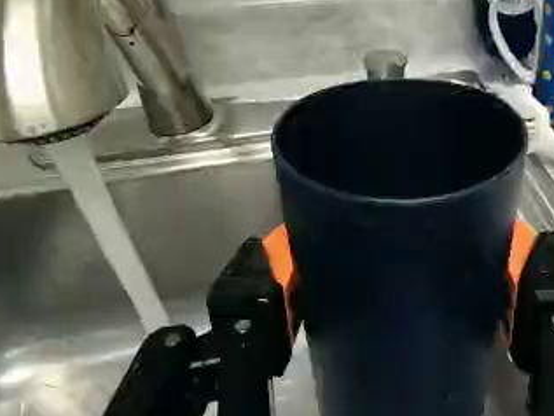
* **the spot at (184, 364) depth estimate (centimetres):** 13.3
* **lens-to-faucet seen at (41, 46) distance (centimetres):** 16.4
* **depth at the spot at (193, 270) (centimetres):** 47.6
